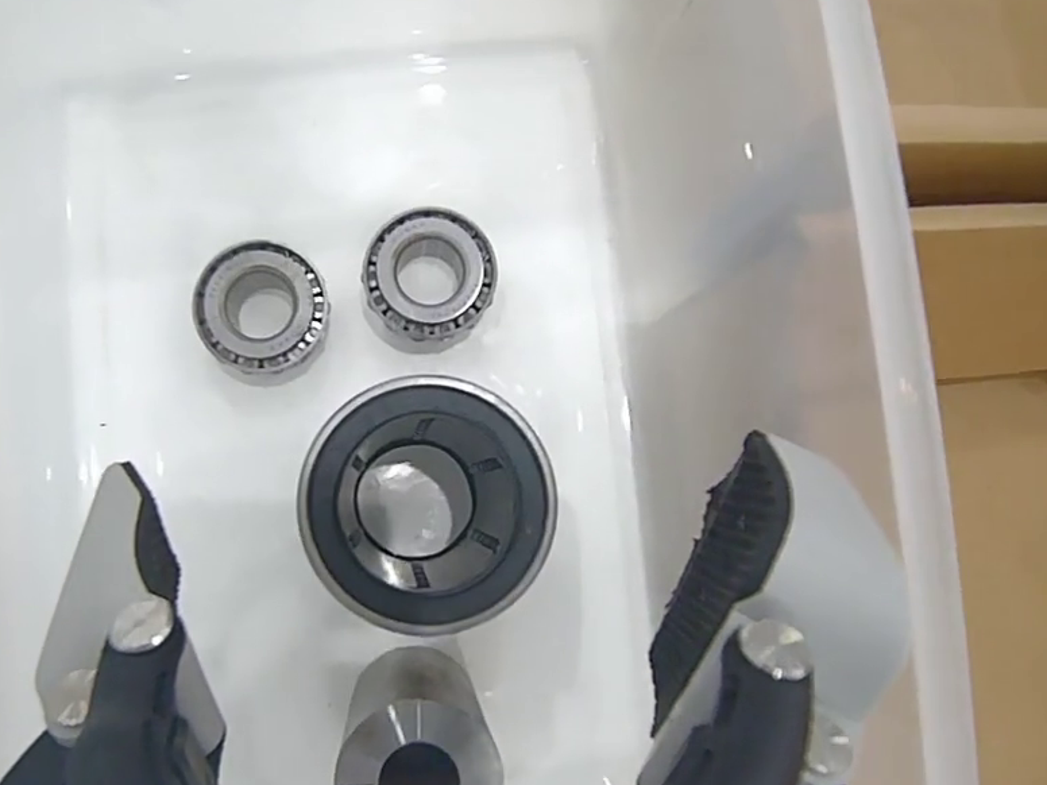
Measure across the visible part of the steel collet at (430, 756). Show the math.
Real size ≈ 3.6 cm
Edges: (337, 756), (499, 756)
Size in the image = 499 - 337 = 162 px
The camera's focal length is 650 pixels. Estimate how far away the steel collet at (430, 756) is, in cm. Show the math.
Distance from the camera = focal length * real size / size in the image = 650 * 3.6 / 162 = 14.4 cm
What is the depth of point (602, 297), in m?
0.200
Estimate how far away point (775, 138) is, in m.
0.125
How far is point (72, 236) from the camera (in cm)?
19.8
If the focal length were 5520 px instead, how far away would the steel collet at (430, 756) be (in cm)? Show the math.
Distance from the camera = focal length * real size / size in the image = 5520 * 3.6 / 162 = 122.7 cm
